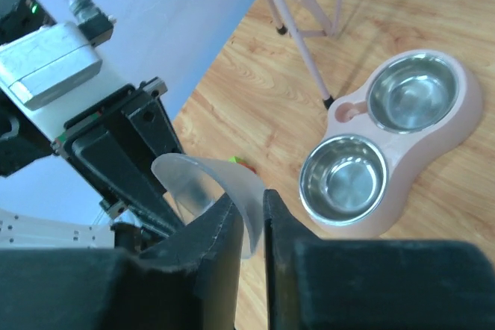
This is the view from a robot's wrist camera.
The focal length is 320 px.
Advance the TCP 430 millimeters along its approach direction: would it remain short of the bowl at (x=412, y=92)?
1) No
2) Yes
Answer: 1) No
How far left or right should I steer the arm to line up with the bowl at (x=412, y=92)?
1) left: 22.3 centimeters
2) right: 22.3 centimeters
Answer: 2) right: 22.3 centimeters
